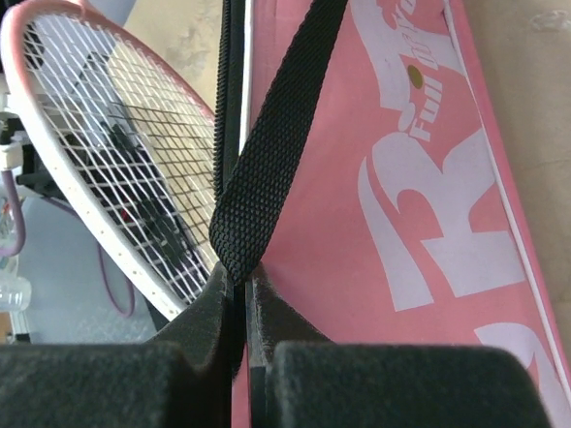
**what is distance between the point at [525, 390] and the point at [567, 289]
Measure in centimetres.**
Straight line: 29.1 centimetres.

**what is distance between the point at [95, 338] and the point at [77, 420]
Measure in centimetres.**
Straight line: 69.6 centimetres.

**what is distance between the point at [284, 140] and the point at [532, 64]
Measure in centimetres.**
Straight line: 25.1 centimetres.

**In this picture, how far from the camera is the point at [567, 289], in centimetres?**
Around 27.7 centimetres.

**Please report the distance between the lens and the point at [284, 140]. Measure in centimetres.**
The camera is 13.1 centimetres from the point at [284, 140].

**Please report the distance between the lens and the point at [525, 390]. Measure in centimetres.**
Estimated at 3.4 centimetres.

